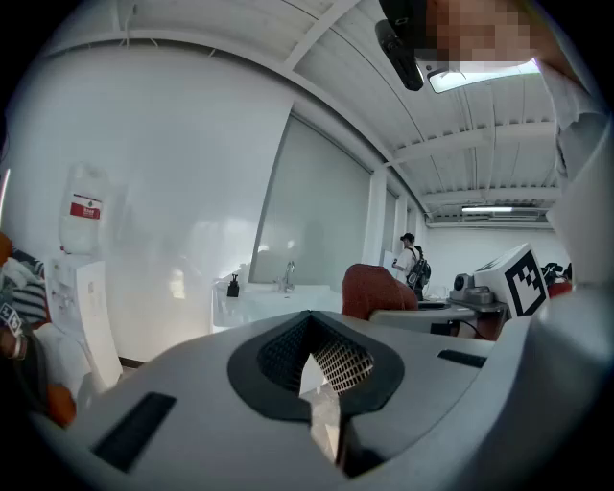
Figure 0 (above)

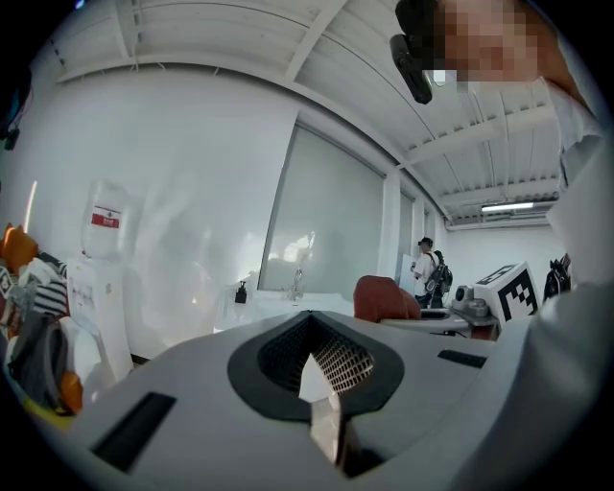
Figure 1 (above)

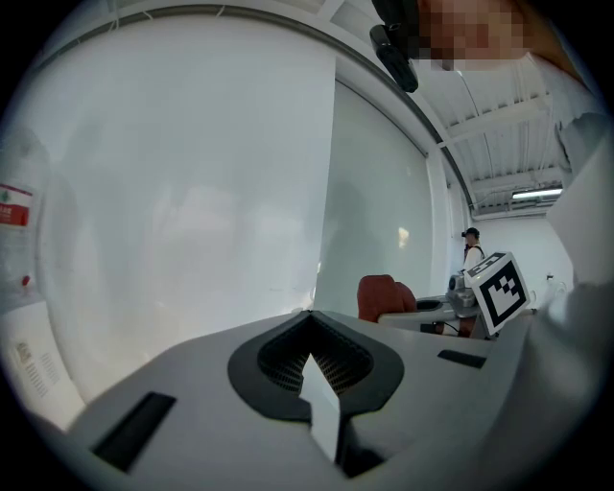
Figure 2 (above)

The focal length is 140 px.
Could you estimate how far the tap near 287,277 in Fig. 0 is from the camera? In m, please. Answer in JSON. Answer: {"answer_m": 1.12}
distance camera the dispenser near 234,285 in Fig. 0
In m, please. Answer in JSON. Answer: {"answer_m": 0.84}
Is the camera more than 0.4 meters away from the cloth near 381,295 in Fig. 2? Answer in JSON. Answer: {"answer": false}
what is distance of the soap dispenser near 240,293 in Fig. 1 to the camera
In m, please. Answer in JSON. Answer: {"answer_m": 0.86}
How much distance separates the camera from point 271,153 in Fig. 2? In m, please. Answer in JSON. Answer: {"answer_m": 0.42}
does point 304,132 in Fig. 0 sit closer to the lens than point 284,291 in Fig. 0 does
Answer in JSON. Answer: {"answer": false}
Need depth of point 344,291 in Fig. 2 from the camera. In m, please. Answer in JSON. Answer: {"answer_m": 0.71}
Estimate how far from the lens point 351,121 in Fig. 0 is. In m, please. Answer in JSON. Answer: {"answer_m": 1.55}
